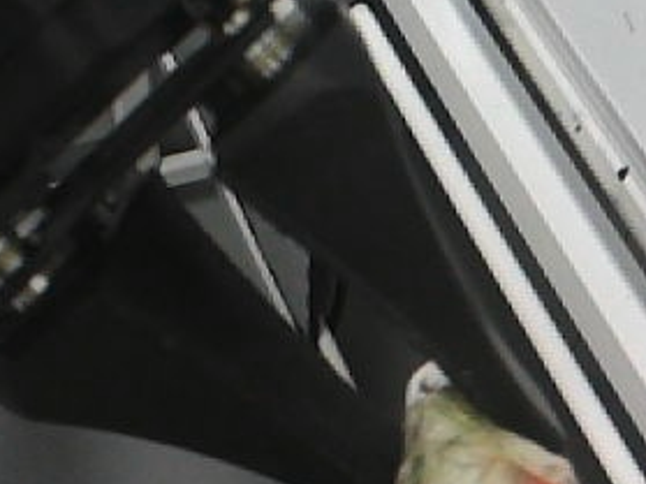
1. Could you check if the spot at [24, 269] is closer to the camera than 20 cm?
yes
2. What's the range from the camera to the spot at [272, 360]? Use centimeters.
That's 15 cm.
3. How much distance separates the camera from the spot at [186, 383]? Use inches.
The depth is 6 in.
